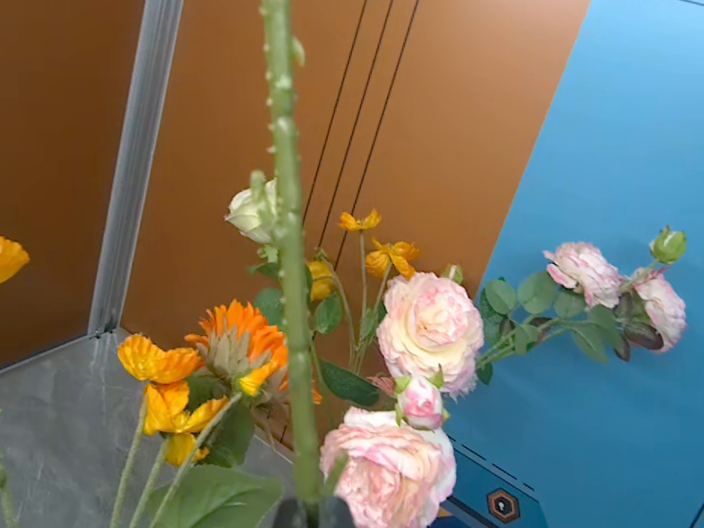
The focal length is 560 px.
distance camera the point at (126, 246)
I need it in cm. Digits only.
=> 101.3
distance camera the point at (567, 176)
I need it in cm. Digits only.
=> 69.1
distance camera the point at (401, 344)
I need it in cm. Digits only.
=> 38.5
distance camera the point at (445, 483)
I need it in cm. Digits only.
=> 34.0
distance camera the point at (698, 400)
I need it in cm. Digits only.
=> 68.6
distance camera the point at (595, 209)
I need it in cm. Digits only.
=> 68.6
